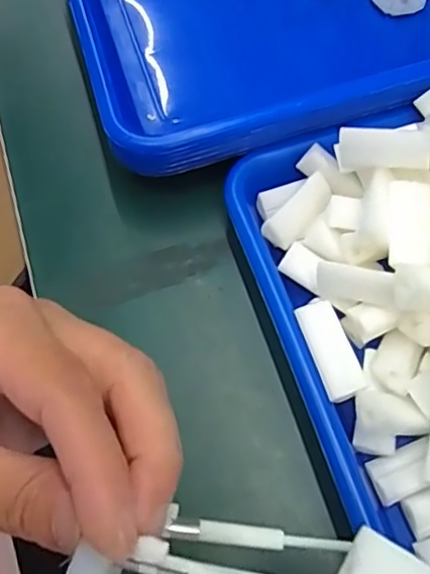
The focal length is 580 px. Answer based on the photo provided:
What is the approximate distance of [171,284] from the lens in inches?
13.22

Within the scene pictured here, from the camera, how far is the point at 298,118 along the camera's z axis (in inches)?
12.71

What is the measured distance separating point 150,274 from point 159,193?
50mm

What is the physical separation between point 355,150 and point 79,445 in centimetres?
20.2

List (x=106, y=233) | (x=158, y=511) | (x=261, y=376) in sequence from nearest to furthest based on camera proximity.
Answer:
(x=158, y=511) < (x=261, y=376) < (x=106, y=233)

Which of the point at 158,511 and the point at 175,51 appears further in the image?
the point at 175,51

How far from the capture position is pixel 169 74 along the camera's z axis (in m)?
0.364

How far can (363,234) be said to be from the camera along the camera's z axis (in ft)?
0.931

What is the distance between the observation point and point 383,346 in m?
0.291

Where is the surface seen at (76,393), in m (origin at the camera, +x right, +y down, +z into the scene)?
(-0.037, 0.027, 0.168)

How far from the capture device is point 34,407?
167 mm

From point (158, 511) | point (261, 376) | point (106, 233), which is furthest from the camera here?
point (106, 233)

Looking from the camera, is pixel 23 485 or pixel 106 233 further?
pixel 106 233

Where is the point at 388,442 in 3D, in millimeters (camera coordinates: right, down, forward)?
(81, 70, 284)

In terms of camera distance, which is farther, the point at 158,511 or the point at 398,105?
the point at 398,105

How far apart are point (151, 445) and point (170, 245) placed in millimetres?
184

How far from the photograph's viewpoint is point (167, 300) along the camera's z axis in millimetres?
333

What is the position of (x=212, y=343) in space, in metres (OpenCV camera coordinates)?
(-0.001, 0.028, 0.325)

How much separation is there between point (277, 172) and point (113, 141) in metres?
0.095

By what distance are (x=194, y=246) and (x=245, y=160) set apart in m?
0.059

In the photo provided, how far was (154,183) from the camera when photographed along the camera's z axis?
1.148ft

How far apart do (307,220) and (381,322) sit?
0.069 m

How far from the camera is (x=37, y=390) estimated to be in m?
0.168
